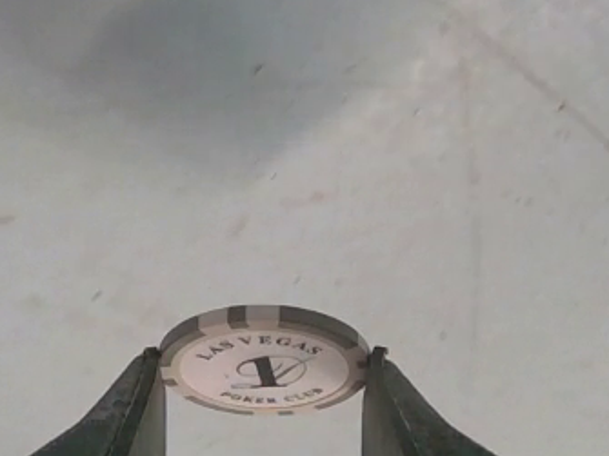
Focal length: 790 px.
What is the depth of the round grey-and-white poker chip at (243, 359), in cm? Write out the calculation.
Physical size ≈ 3.7 cm
Edges: (160, 359), (366, 359)
Apparent size = 366 − 160 = 206 px
Depth = focal length × physical size / apparent size = 790 × 3.7 / 206 = 14.2 cm
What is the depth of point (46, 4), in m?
0.147
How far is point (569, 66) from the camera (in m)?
0.142
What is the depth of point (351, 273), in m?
0.202
